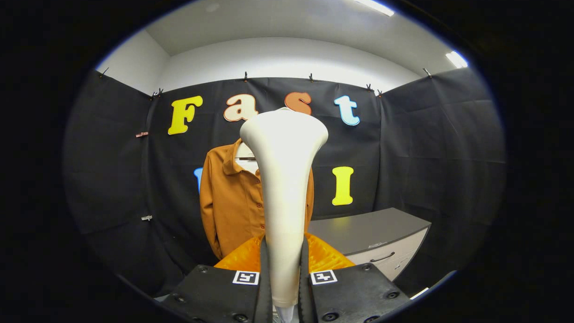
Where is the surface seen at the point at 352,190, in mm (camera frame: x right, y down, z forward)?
(464, 234, 992)

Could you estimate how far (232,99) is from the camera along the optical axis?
0.95m

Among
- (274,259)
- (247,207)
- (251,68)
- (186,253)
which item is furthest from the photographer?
(251,68)

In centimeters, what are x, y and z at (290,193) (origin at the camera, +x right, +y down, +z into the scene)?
(0.2, 2.7, 11.1)

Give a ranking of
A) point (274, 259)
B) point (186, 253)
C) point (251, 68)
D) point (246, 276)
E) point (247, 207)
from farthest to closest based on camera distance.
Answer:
point (251, 68) > point (186, 253) > point (247, 207) > point (274, 259) > point (246, 276)

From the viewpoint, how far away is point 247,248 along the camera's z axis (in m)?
0.10

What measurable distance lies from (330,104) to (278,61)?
0.65 meters

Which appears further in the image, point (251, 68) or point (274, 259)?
point (251, 68)

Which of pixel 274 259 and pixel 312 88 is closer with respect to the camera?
pixel 274 259

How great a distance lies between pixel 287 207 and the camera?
0.11 meters

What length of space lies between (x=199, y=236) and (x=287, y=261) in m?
1.05

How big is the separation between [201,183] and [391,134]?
125.9 centimetres

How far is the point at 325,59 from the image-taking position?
3.680 feet

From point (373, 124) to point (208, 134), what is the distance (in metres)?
1.21

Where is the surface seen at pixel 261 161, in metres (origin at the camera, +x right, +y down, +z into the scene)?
(-0.021, -0.001, 0.121)

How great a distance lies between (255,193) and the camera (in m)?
0.52

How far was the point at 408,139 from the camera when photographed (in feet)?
2.67

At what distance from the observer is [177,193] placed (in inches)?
32.17

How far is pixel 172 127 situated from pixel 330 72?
1.38m

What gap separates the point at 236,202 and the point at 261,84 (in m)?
0.96

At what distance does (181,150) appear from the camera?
0.85 m

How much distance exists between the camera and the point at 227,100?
3.087 ft
